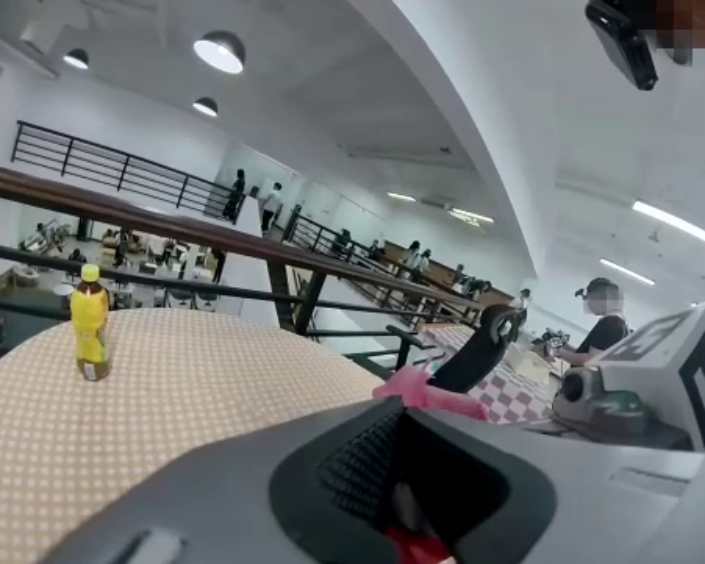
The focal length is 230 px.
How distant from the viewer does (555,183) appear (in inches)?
128.58

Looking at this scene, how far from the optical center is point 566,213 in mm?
3885

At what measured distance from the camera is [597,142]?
1.871 m

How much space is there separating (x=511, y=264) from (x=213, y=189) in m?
8.498

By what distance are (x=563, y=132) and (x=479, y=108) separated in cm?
235.1

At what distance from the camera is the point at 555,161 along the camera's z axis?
279.7cm

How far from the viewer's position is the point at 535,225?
3361 mm

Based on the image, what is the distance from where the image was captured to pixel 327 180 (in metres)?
7.111

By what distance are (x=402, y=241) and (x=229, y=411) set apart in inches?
274.89

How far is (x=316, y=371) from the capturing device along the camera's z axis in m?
0.691

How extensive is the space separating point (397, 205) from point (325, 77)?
4.024 metres

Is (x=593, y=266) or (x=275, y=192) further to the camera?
(x=275, y=192)

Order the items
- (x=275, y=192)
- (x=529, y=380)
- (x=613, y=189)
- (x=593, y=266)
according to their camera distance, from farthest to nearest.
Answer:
(x=275, y=192) → (x=593, y=266) → (x=613, y=189) → (x=529, y=380)

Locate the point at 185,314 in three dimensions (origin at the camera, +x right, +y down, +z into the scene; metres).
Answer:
(-0.524, 0.097, 0.687)

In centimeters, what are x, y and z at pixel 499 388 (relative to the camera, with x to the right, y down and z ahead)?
(88.7, 67.3, 120.1)

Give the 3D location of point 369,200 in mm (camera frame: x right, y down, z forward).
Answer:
(475, -2492, 7049)

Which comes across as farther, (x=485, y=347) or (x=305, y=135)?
(x=305, y=135)

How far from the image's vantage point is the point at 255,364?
0.612 m

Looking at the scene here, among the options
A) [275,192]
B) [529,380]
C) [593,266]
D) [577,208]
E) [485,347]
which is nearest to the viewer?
[485,347]

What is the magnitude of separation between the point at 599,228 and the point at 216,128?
9571mm

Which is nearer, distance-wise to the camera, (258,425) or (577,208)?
(258,425)

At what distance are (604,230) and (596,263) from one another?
1.451 meters

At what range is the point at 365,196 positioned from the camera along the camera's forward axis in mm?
7044
